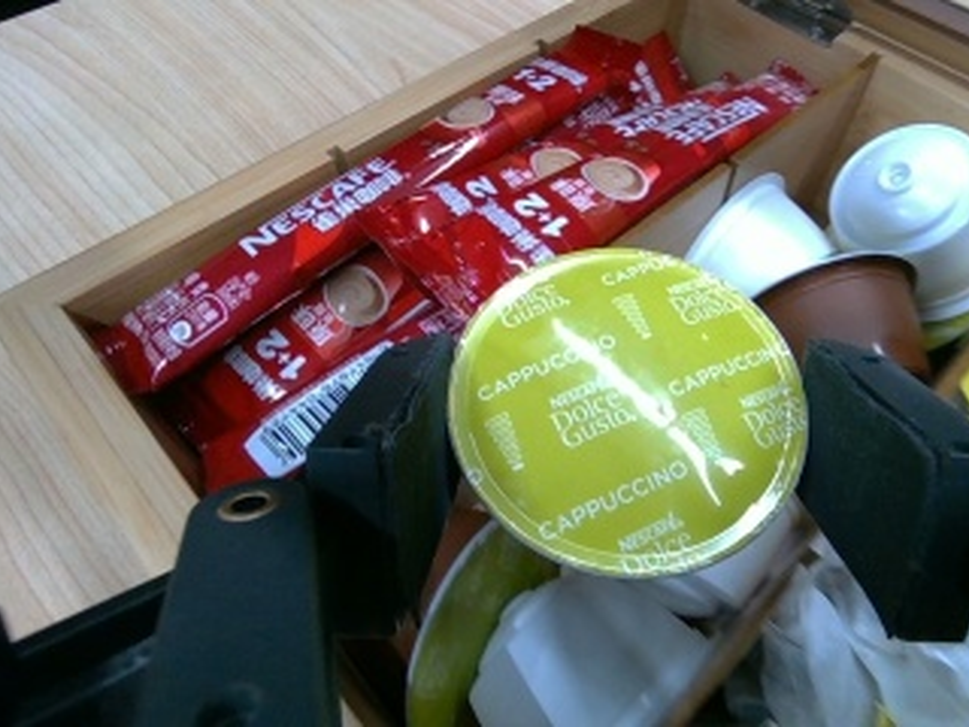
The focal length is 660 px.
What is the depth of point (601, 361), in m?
0.086
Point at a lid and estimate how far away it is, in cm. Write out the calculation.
Pixel: (631, 404)
Edges: (452, 411), (803, 411)
Apparent size = 803 - 452 = 351 px
Physical size ≈ 4.5 cm
Distance from the camera = focal length · physical size / apparent size = 660 · 4.5 / 351 = 8.5 cm
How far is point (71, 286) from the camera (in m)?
0.137
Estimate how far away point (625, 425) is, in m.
0.081
